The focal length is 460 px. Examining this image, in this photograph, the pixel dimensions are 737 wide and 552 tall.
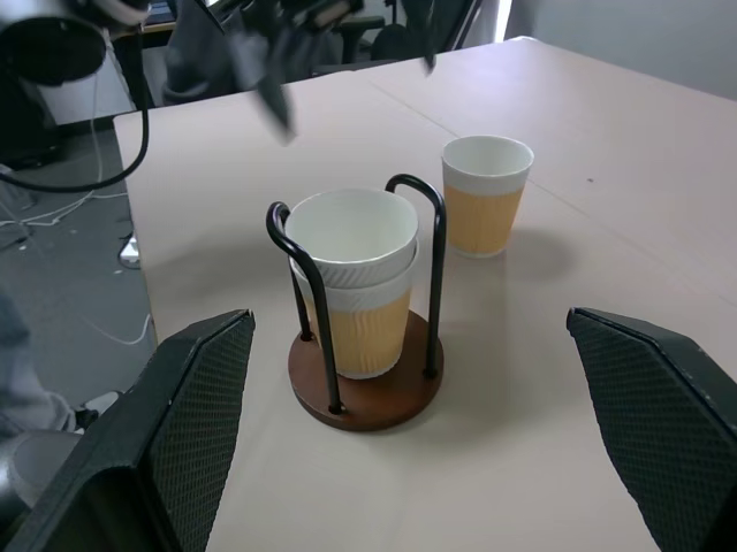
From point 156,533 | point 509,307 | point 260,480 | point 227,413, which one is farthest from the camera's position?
point 509,307

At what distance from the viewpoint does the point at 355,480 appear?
25.2 centimetres

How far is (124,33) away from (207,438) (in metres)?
0.36

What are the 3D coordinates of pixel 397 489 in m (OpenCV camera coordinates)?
(0.019, 0.114, 0.247)

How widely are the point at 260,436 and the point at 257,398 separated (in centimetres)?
2.8

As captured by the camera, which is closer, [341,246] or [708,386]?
[708,386]

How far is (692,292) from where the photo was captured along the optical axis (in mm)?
355

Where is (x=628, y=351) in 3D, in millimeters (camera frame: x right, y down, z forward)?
(48, 13, 81)

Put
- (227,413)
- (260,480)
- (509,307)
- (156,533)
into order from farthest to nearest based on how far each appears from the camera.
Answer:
1. (509,307)
2. (260,480)
3. (227,413)
4. (156,533)

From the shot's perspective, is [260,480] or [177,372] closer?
[177,372]

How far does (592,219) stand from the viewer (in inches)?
17.22

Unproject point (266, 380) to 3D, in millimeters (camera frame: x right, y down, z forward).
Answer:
(-64, 67, 305)

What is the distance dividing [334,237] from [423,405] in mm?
116

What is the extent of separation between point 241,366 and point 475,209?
0.967ft

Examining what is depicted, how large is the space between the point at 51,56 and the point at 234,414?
328 millimetres

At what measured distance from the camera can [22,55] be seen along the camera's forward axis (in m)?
0.29

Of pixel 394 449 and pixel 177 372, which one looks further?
pixel 394 449

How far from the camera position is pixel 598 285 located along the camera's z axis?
0.36 m

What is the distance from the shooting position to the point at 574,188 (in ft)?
1.58

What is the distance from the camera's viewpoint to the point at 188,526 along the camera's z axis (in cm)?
6.7

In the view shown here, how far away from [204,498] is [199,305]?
310 mm

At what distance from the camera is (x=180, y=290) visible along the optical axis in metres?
0.38

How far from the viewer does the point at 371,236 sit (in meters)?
0.27
